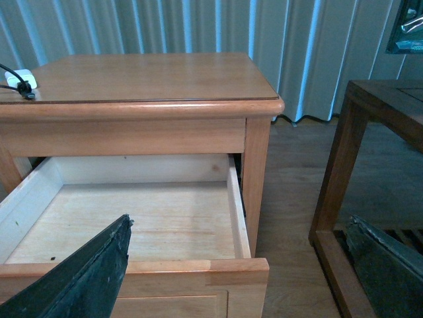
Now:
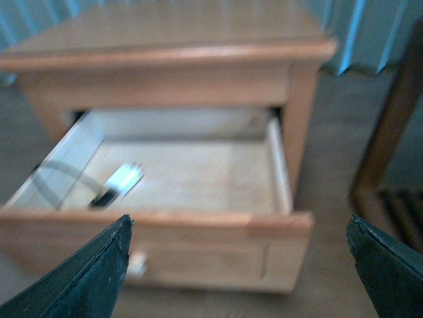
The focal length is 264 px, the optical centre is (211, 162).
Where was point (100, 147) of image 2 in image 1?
[58, 194]
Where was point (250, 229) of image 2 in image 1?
[211, 275]
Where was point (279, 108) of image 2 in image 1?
[240, 155]
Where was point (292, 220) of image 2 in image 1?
[251, 265]
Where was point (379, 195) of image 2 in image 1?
[336, 236]
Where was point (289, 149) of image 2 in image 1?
[249, 194]
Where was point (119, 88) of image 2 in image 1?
[83, 136]
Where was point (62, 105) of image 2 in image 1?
[21, 152]
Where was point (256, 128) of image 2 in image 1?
[218, 173]
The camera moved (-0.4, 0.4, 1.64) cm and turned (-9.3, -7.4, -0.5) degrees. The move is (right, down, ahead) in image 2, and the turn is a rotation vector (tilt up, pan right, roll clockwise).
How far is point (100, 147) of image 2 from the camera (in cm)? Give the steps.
Same point in image 1: (58, 194)
Lens distortion: small
Without the rotation = (58, 194) rotated by (9.3, 7.4, 0.5) degrees = (101, 149)
Shift in y = 149 - 147 = 2 px, too small to triangulate
Depth by eye ≈ 51.9 cm
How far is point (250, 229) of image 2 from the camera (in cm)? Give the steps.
Same point in image 1: (211, 275)
Lens distortion: small
Without the rotation = (211, 275) rotated by (9.3, 7.4, 0.5) degrees = (244, 228)
Shift in x = 244 - 250 = -6 px, too small to triangulate
Depth by eye ≈ 24.3 cm
